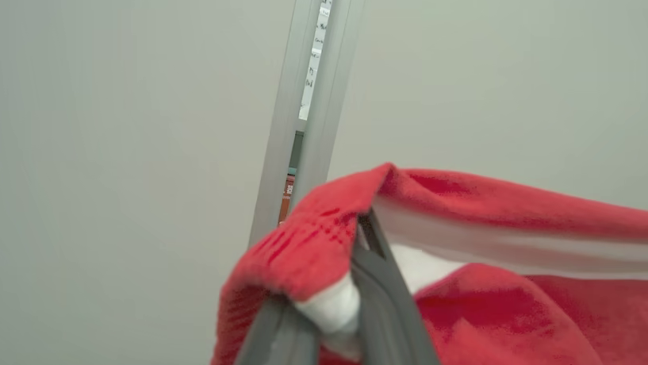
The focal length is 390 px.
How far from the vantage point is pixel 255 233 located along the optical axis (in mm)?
444

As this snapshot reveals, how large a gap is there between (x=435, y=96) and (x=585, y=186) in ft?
1.176

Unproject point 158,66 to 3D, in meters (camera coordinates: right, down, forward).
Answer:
(-0.166, -0.117, 0.382)

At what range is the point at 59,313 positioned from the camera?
0.375 meters

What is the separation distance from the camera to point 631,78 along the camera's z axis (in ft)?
2.203

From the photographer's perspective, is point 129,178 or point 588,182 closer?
point 129,178

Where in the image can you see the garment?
[527,351]

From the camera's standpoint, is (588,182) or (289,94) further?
(588,182)

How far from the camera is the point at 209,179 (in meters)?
0.415

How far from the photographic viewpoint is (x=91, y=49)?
1.174 ft

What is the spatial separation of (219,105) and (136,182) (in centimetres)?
11.6

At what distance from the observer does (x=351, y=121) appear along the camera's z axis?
1.560ft

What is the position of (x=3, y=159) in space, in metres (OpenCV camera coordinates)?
(-0.292, -0.021, 0.341)

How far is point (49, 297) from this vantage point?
0.370m

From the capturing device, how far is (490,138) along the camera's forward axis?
0.563 meters

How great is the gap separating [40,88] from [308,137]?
0.883 ft

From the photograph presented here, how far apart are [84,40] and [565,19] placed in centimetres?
65.0

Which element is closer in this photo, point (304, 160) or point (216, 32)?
point (216, 32)
